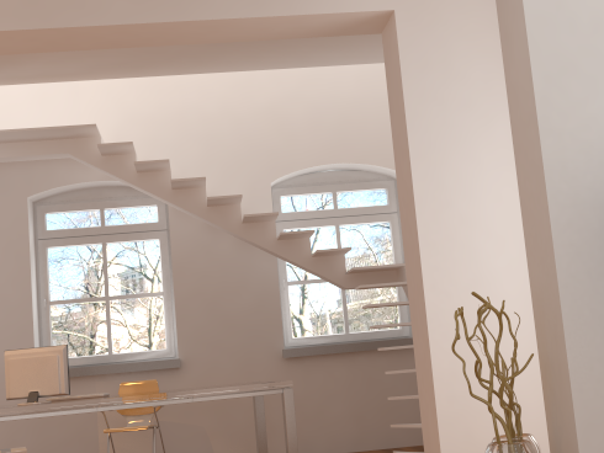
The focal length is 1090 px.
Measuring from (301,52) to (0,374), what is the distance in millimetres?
4075

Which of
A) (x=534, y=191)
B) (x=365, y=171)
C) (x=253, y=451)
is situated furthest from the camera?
(x=365, y=171)

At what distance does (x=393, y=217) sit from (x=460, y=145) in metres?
4.30

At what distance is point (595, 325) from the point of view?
4.09 m

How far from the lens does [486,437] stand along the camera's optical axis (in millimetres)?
6454

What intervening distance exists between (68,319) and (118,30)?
20.4 ft

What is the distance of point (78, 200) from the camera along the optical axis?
10.7 metres

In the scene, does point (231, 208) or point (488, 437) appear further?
point (231, 208)

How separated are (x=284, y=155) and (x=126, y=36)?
391cm

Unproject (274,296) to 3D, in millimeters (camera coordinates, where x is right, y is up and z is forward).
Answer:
(-261, -656, 10398)

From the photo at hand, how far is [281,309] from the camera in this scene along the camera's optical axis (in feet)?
35.2

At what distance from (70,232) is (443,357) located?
17.1 ft

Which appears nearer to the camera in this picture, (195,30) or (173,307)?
(195,30)

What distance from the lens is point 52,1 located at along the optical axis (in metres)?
6.55

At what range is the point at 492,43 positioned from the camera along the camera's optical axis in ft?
22.2

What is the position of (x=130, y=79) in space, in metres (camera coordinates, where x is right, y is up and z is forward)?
(-1.66, 1.43, 10.54)

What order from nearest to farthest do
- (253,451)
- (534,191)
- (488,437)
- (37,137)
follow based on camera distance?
1. (534,191)
2. (488,437)
3. (37,137)
4. (253,451)

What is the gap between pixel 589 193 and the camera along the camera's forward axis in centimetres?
415

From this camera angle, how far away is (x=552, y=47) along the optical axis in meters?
4.21

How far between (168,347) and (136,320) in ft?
6.07

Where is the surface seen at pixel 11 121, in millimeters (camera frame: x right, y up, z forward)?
(-2754, 1003, 10383)

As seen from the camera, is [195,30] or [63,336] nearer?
[195,30]

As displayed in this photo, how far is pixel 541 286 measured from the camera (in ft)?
14.1
